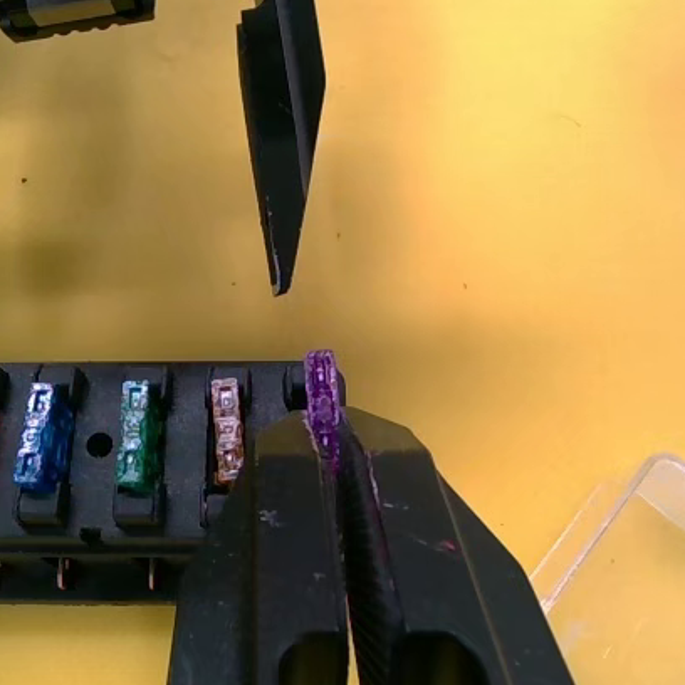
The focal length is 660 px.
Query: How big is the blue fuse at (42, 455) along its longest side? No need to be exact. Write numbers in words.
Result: two centimetres
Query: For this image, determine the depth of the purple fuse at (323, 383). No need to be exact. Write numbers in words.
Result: ten centimetres
